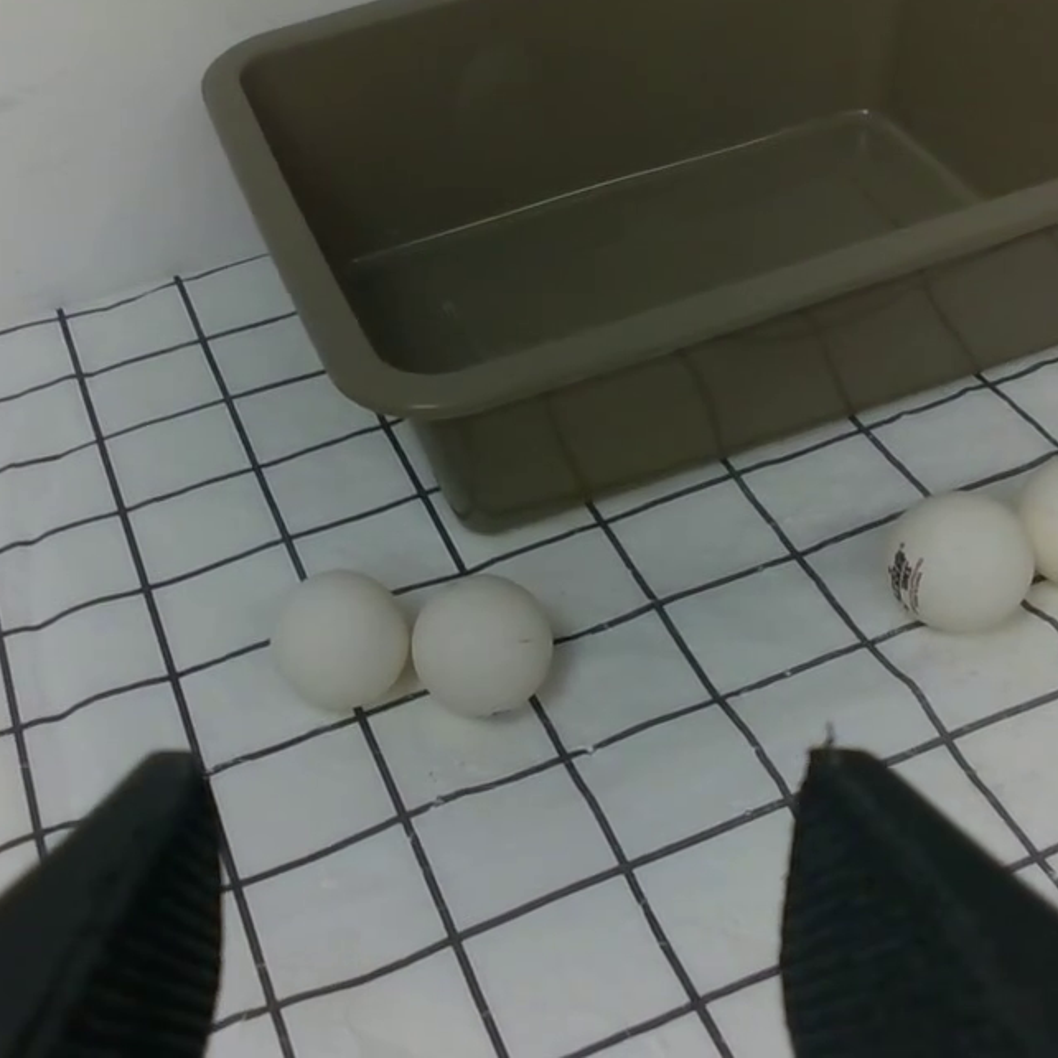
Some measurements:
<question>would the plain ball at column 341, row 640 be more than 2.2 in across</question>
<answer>No</answer>
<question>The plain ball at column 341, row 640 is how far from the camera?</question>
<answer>Approximately 42.5 cm.</answer>
